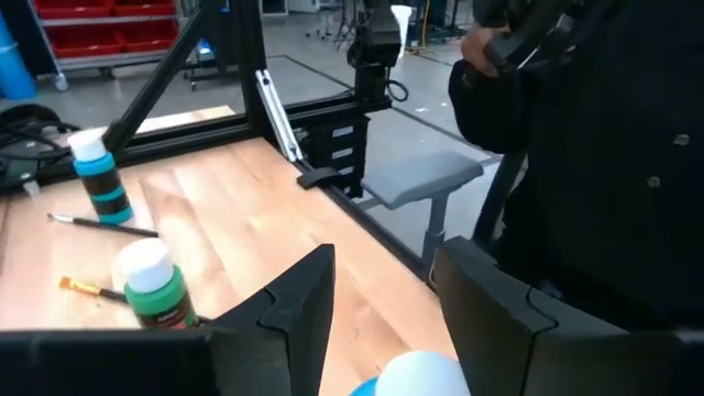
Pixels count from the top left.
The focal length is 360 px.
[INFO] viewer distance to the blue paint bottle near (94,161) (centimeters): 35.8
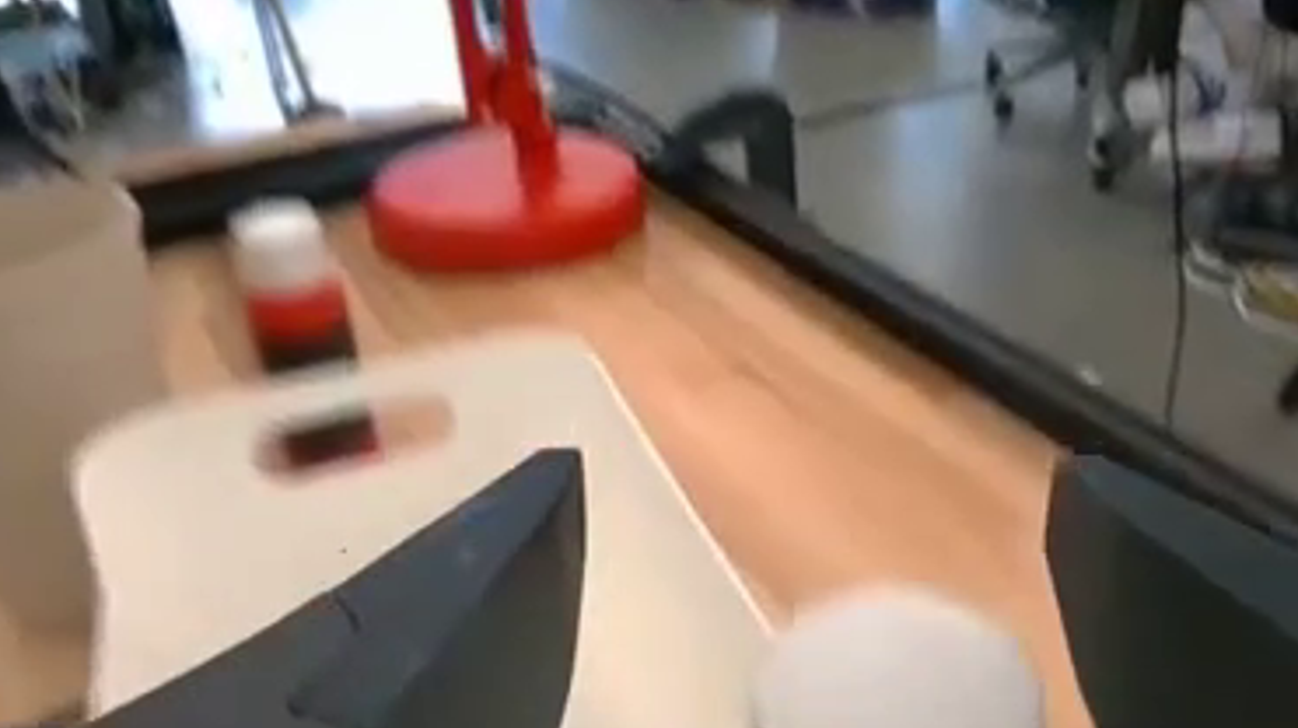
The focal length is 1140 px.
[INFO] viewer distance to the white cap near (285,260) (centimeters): 37.3
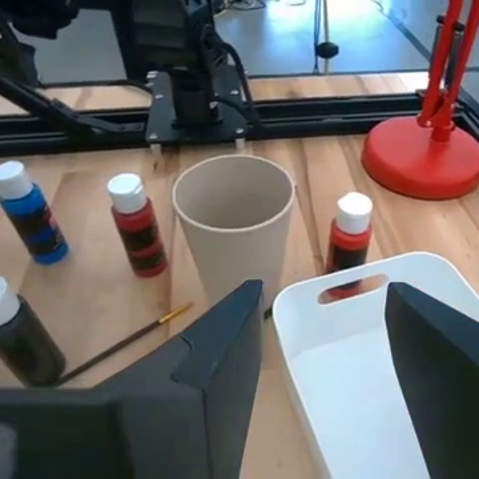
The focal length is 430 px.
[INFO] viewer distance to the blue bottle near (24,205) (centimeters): 36.8
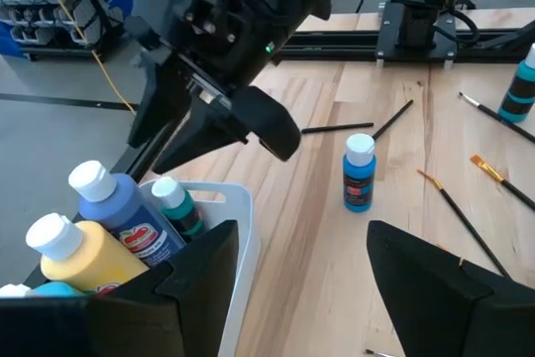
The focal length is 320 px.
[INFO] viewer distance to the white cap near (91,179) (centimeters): 24.3
